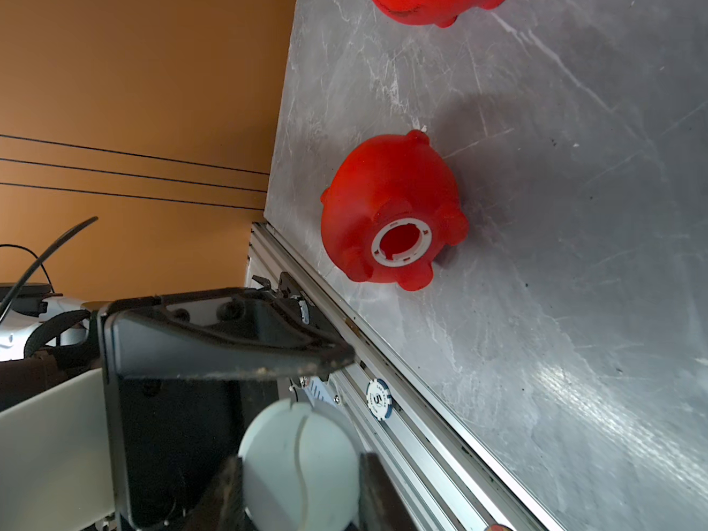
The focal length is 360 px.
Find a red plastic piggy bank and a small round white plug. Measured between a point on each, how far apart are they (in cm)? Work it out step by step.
Red plastic piggy bank: pixel (395, 218), depth ≈ 25.0 cm
Small round white plug: pixel (300, 484), depth ≈ 9.3 cm
Difference in the image plane ≈ 10.7 cm
Depth difference = 25.0 - 9.3 = 15.7 cm
Straight-line distance = sqrt(difference in the image plane^2 + depth difference^2) = sqrt(10.7^2 + 15.7^2) = 19.0 cm
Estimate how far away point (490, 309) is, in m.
0.271
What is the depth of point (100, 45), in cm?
57.4
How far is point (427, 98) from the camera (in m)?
0.332
